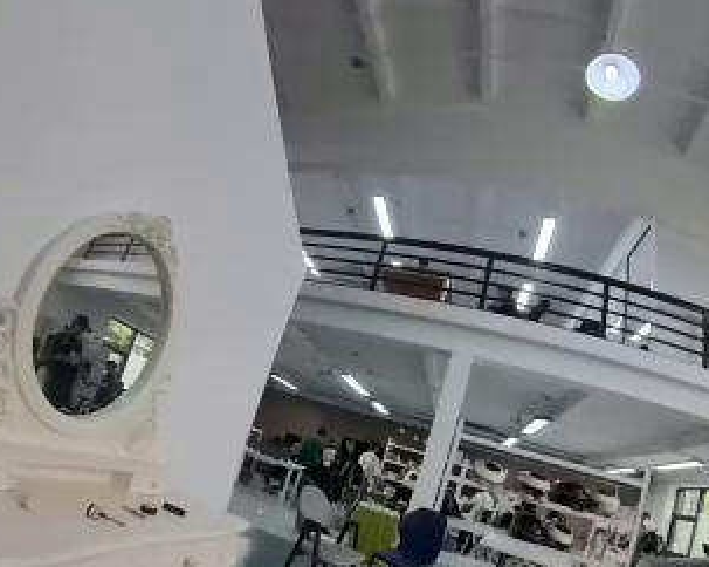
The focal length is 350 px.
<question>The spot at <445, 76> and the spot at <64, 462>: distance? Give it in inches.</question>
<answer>232.8</answer>
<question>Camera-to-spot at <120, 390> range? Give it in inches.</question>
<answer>40.4</answer>
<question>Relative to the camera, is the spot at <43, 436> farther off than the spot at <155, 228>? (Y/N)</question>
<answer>N.</answer>
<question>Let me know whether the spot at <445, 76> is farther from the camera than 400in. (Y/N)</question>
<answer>N.</answer>
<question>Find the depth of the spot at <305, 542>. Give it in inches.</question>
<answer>70.8</answer>
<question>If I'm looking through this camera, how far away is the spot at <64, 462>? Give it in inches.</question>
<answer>28.3</answer>
